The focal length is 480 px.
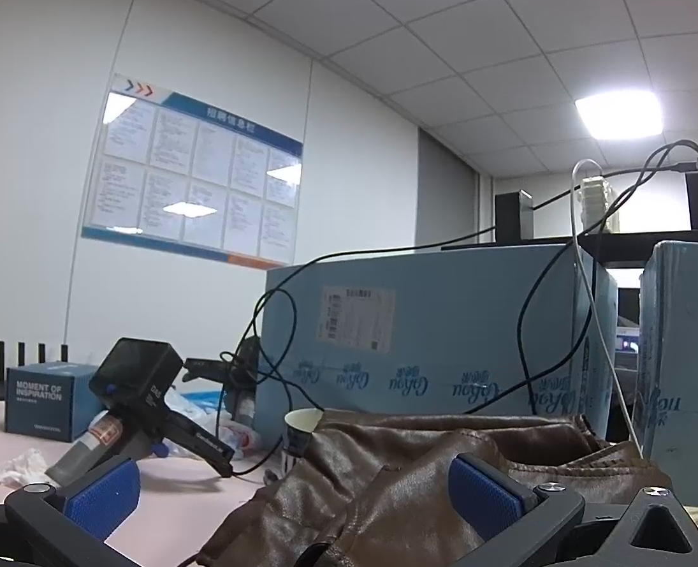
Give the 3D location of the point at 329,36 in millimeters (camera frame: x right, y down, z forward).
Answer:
(-82, -1590, 2750)

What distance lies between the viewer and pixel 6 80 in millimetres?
1561

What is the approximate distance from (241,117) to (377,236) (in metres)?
1.226

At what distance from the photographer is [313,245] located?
9.258ft

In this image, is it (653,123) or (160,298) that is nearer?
(160,298)

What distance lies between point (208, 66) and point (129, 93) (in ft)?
1.693

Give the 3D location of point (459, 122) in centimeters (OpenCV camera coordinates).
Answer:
(88.5, -127.3, 353.5)

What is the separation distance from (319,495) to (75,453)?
0.275 m

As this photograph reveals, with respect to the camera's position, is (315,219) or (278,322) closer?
(278,322)

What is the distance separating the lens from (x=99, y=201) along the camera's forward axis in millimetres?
1903

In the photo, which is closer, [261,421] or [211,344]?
[261,421]

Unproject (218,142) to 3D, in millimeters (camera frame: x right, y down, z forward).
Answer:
(-673, -763, 2387)

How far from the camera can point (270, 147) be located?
263.8cm

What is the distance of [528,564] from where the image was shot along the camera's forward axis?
68 millimetres

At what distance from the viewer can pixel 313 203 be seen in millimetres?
2840

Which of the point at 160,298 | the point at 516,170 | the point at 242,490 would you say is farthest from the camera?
the point at 516,170

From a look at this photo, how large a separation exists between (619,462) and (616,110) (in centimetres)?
313.1

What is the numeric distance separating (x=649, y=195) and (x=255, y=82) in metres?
3.075

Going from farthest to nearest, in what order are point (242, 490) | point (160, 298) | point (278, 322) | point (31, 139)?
1. point (160, 298)
2. point (31, 139)
3. point (278, 322)
4. point (242, 490)

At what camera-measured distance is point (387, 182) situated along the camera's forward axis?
3.337m

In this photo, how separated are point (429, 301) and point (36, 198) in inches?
73.34

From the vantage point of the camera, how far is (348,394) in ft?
1.861

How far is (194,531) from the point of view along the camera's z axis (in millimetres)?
348
